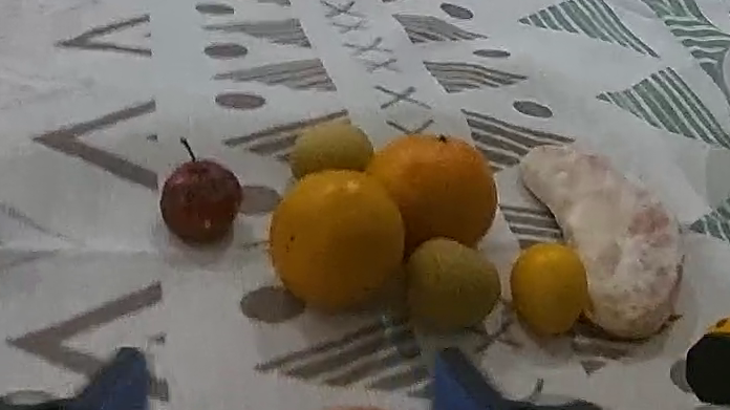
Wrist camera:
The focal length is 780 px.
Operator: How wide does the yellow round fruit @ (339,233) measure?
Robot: Just about 4 cm.
